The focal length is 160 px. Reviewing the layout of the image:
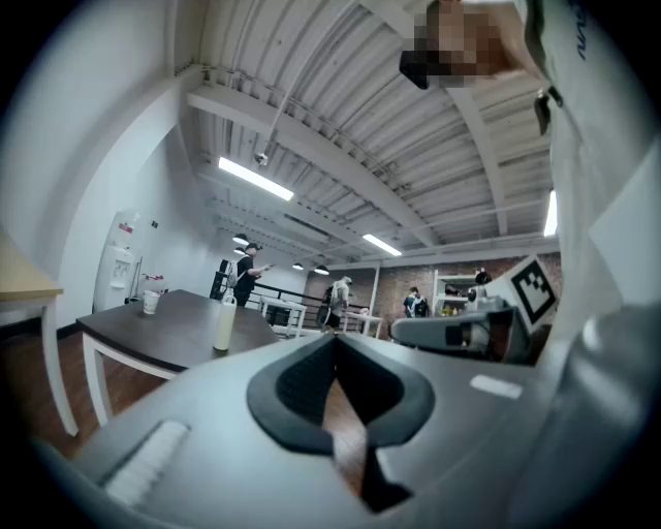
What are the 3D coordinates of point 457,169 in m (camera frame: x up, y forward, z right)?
(1.247, 1.625, 1.738)

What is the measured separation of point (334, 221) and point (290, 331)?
285.5 centimetres

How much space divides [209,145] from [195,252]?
11.520 feet

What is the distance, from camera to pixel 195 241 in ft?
12.401

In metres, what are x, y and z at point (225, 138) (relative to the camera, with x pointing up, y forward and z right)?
(1.899, 1.789, -1.649)

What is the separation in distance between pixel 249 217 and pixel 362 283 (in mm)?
4315

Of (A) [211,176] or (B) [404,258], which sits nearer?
(A) [211,176]

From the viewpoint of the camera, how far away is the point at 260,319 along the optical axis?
44.52 inches

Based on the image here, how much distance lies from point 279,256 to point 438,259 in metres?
5.281

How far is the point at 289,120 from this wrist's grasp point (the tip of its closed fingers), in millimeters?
2219

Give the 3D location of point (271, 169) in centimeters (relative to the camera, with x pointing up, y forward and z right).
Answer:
(162.9, 248.4, -108.2)

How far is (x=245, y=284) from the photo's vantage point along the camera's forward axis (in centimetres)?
226.7

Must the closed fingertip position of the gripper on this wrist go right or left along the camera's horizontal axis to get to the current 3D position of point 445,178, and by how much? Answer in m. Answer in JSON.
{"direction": "right", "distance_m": 1.675}

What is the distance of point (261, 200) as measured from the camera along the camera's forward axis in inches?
119.71

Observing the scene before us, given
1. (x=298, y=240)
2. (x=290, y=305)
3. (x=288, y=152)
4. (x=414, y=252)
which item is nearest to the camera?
(x=288, y=152)

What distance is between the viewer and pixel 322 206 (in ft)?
11.081

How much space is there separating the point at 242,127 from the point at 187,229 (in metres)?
2.916

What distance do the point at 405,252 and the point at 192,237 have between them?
18.977 feet

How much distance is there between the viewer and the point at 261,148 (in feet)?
6.617

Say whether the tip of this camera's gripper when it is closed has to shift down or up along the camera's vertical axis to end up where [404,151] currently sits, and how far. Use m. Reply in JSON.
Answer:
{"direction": "up", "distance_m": 1.456}

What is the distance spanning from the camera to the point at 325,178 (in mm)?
2497

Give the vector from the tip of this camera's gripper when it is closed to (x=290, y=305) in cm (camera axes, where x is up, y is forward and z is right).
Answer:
(-77.7, 263.4, -74.8)

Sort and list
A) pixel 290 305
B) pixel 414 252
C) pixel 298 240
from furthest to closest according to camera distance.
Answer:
pixel 298 240 > pixel 414 252 > pixel 290 305

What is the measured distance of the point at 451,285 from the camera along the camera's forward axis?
302.6 cm

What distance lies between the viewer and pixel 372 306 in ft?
15.226

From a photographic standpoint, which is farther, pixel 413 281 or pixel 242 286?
pixel 413 281

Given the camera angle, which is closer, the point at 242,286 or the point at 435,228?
the point at 242,286
